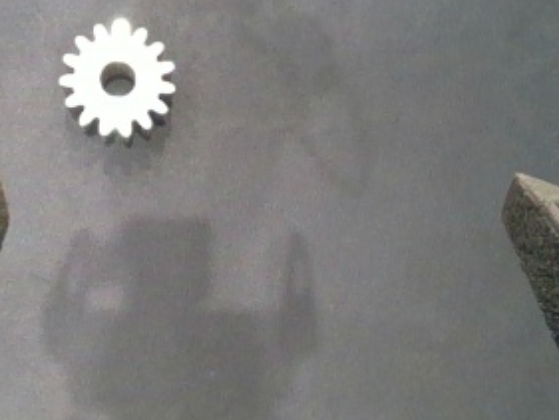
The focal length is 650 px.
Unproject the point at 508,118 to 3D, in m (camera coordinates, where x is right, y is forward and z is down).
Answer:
(0.115, 0.350, -0.047)

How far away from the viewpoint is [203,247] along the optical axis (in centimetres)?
31.4

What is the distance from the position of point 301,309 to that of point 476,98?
140 mm

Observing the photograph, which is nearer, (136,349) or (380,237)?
(136,349)

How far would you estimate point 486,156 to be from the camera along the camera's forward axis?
34.7 centimetres

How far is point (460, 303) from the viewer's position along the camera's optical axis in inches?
13.55

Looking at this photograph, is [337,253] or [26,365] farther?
[337,253]

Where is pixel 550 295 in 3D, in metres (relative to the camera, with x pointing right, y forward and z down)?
(0.045, 0.116, 0.015)

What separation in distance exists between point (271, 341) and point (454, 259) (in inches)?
4.06

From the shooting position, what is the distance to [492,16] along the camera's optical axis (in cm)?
34.8

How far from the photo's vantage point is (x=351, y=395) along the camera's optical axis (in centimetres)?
33.1

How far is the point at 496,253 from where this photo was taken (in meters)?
0.349

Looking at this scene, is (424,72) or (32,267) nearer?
(32,267)

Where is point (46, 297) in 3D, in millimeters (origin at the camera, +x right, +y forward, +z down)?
(-112, 296, 42)

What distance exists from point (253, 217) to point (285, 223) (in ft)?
0.053

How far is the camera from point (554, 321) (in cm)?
11.6

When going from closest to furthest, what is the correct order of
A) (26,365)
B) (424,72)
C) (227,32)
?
(26,365), (227,32), (424,72)

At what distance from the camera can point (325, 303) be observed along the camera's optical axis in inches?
12.90

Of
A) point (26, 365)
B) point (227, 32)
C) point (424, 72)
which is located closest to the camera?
point (26, 365)

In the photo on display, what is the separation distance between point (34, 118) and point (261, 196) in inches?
4.54

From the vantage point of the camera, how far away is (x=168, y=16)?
310 millimetres

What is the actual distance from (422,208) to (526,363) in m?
0.099

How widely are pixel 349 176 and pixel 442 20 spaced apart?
93 mm
